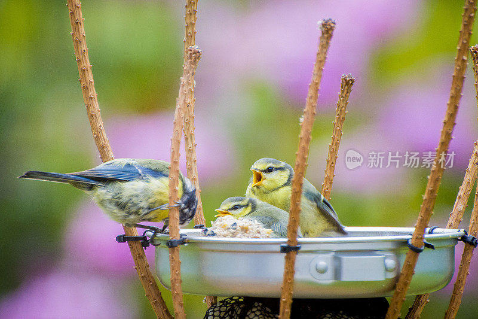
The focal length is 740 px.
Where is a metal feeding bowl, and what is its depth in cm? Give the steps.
Position in the image: (313, 263)
Edges: (156, 267), (452, 260)
Span in pixels = √((452 - 156)² + (267 - 260)²) = 296 px
Actual span ≈ 16.3 cm
Distance from the camera = focal length · actual span / span in pixels = 740 · 16.3 / 296 = 40.8 cm
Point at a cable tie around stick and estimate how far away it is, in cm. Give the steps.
Position in the image: (133, 239)
Edges: (116, 237), (149, 242)
Span in pixels = √((149 - 116)² + (242 - 237)²) = 33 px
Actual span ≈ 2.1 cm
Distance from the camera = focal length · actual span / span in pixels = 740 · 2.1 / 33 = 47.1 cm
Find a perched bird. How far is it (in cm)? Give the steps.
Position in the image: (129, 190)
Edges: (24, 173), (196, 203)
Span in pixels = √((196 - 24)² + (203 - 173)²) = 175 px
Actual span ≈ 11.2 cm
Distance from the camera = focal length · actual span / span in pixels = 740 · 11.2 / 175 = 47.4 cm
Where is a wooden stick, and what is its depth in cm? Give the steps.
Position in the image: (337, 133)
Edges: (325, 196), (348, 74)
Span in pixels = √((348 - 325)² + (196 - 74)²) = 124 px
Actual span ≈ 9.1 cm
Distance from the camera = focal length · actual span / span in pixels = 740 · 9.1 / 124 = 54.3 cm
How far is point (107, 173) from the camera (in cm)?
47.6
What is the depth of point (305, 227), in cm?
54.8
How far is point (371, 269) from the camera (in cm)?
40.3
